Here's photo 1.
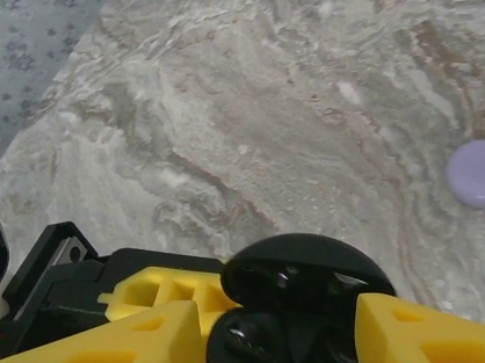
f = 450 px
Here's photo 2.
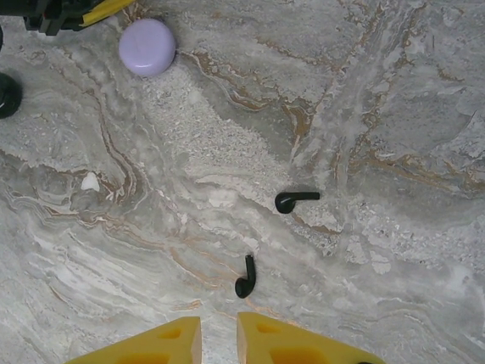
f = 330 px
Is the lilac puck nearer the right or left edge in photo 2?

left

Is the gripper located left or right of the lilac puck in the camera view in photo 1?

left

